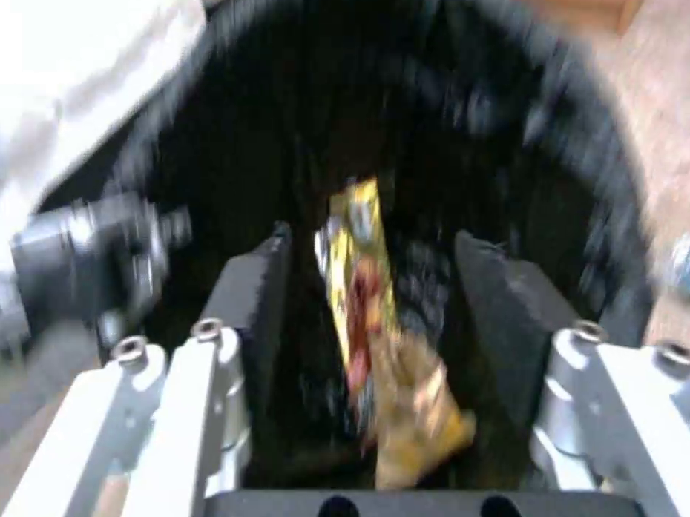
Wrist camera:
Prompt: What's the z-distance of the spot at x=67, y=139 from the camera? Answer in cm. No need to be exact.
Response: 44

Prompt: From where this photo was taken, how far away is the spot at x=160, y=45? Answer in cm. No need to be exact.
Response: 48

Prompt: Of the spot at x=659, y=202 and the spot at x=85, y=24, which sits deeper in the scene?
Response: spot at x=659, y=202

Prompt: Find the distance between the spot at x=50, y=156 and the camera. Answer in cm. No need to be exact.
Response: 43

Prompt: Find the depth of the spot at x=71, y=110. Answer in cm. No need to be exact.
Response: 43

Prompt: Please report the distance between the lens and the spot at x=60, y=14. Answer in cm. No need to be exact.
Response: 39

